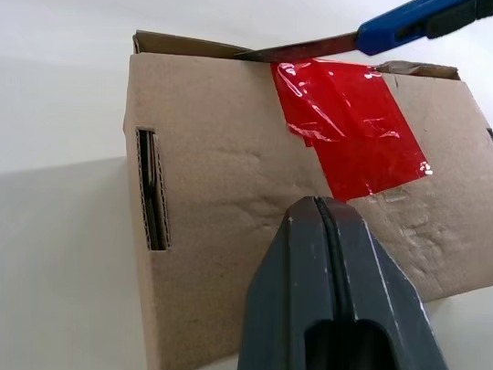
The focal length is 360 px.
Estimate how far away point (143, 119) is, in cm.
9.9
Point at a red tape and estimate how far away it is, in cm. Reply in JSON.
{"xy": [340, 105], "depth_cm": 12.8}
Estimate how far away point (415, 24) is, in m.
0.107
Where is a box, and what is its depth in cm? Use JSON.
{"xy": [217, 167], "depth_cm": 10.2}
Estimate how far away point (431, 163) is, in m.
0.134
